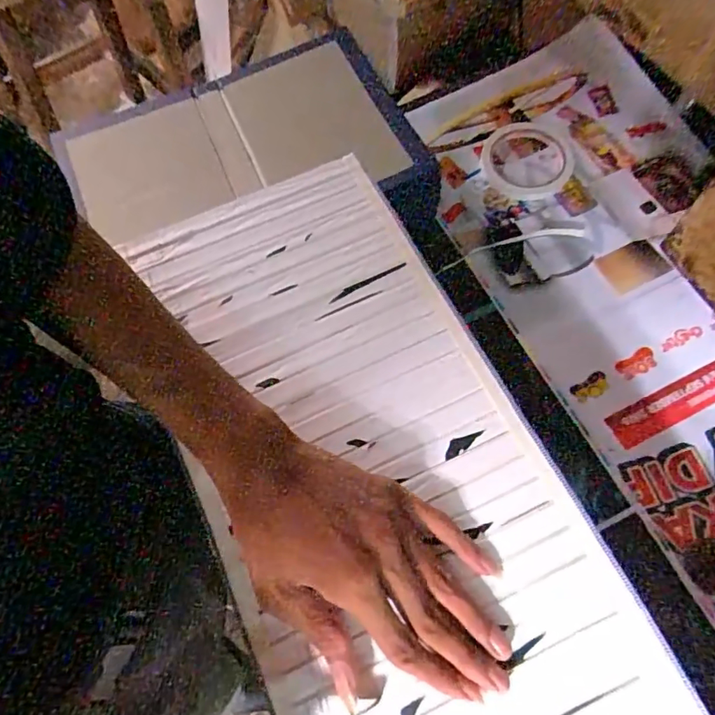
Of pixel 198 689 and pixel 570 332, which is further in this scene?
pixel 570 332

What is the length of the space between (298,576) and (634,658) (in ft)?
0.598

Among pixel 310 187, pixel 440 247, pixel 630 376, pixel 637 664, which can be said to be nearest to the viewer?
pixel 637 664

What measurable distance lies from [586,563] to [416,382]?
0.462 feet

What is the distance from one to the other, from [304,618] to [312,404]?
0.123 m

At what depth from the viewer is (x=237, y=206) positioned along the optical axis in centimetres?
39.2

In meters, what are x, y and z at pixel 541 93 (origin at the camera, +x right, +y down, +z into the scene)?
(0.206, -0.297, 0.574)

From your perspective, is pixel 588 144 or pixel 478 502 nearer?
pixel 478 502

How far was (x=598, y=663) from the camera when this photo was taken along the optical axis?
0.269 m

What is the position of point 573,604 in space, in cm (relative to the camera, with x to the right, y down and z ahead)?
(11.9, 13.6, 28.1)

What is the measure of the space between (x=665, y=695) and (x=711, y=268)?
0.226 metres

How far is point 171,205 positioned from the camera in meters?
0.494

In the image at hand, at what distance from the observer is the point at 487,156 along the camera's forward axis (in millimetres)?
549

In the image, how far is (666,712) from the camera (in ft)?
0.847

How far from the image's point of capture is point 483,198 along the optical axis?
535mm

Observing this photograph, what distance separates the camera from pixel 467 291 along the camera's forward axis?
1.651ft

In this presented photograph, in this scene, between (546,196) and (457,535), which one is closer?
(457,535)

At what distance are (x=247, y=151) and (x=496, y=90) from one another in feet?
0.975

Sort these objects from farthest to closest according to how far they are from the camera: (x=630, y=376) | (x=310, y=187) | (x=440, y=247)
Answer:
(x=440, y=247) → (x=630, y=376) → (x=310, y=187)

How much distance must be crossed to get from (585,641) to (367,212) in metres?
0.301

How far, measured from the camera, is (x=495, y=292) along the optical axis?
505mm

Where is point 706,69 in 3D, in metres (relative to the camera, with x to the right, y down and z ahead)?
(0.341, -0.281, 0.500)

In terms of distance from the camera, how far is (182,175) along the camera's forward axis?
48.3 cm
